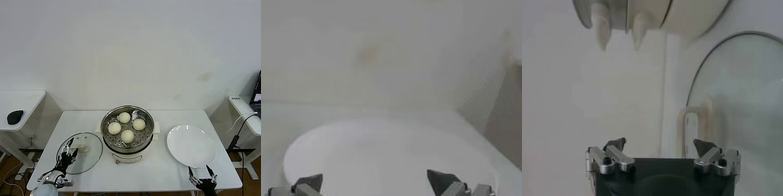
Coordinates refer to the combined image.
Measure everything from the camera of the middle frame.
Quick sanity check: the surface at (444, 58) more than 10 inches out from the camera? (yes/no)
yes
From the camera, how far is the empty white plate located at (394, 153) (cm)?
45.6
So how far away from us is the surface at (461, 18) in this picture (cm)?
69.3
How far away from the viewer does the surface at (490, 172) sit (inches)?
14.7
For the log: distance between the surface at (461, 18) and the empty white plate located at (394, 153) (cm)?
41.6
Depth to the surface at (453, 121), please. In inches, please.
26.0
